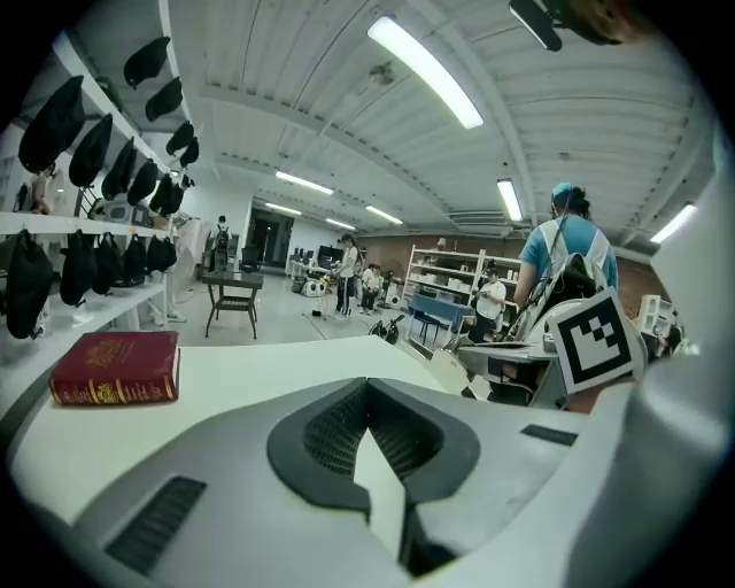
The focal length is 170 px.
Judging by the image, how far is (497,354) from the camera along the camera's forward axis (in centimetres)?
14.6

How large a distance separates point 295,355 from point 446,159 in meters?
3.086

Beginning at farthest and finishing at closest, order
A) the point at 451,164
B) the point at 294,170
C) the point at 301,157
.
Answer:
the point at 294,170, the point at 301,157, the point at 451,164

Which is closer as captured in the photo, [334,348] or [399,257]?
[334,348]

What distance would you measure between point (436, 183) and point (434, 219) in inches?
75.08

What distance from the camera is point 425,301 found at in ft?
8.322

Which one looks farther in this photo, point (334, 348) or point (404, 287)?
point (404, 287)

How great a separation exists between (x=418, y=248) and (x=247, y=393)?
16.929ft

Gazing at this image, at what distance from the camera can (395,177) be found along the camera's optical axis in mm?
2658

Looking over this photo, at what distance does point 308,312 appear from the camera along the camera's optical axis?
311.6 centimetres

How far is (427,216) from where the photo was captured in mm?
4582

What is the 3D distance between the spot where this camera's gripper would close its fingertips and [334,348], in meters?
0.388

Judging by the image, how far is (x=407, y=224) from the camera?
16.339 feet

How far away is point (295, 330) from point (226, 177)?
4.371 meters

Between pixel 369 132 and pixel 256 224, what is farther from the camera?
pixel 256 224

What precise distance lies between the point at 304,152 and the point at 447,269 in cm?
393.3

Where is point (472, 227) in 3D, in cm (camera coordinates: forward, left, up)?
(371.3, -261.9, 159.8)

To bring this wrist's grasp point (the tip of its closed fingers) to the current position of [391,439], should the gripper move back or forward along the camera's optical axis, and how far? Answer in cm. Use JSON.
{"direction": "back", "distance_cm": 3.1}

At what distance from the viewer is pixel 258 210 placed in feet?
14.074

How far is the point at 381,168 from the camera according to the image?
245.9 centimetres

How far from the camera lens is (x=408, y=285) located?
4.824m

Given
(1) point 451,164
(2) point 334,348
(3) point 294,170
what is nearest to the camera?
(2) point 334,348

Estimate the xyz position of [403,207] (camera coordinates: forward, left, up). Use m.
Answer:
(4.370, -1.036, 2.331)

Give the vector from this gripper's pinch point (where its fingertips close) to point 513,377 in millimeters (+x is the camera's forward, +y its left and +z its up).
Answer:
(18, -136, -28)

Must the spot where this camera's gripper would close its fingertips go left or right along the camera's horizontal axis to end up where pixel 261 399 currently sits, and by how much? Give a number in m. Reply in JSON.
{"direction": "left", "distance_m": 0.177}

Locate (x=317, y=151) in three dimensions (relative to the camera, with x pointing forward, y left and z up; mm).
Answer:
(2483, 836, 2490)

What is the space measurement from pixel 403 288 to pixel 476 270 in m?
1.995
